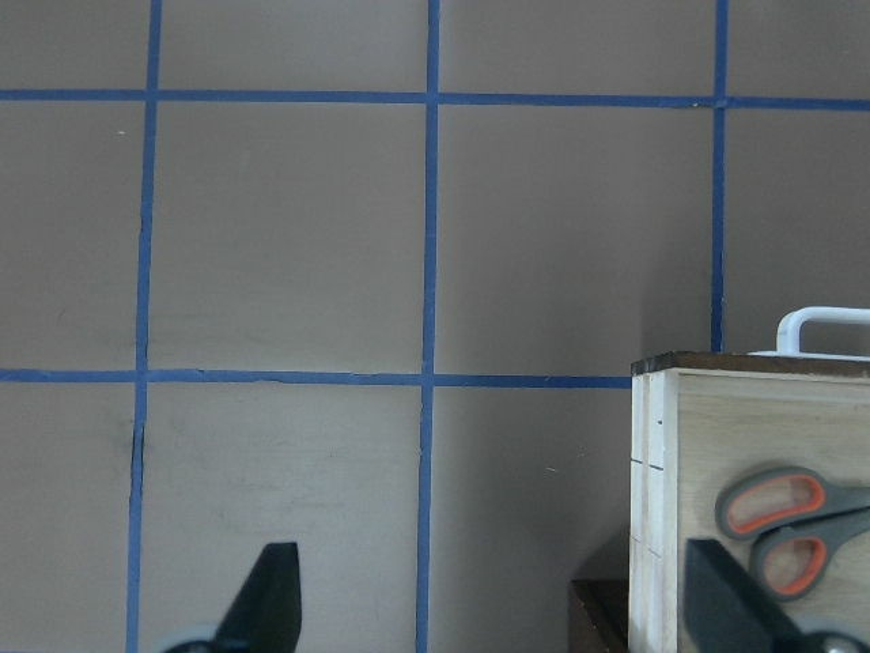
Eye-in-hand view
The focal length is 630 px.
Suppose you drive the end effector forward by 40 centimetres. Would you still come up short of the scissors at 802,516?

No

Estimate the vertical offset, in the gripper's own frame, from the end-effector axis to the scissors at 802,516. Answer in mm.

84 down

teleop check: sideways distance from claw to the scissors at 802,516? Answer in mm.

216 to the right

